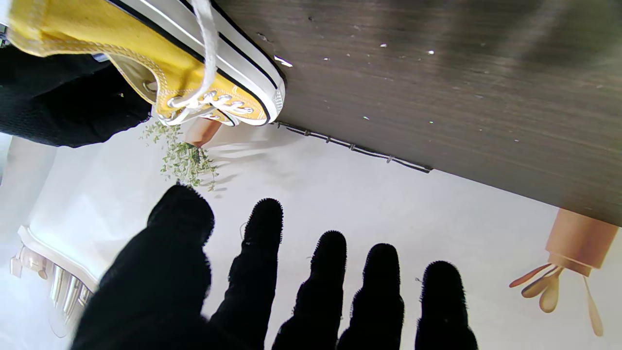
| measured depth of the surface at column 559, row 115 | 0.15 meters |
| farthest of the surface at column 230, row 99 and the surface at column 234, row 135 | the surface at column 234, row 135 |
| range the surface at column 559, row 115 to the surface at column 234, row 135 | 0.54 meters |
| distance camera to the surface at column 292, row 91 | 0.31 meters |
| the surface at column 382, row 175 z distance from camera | 0.47 meters |
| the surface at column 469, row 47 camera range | 0.12 meters |
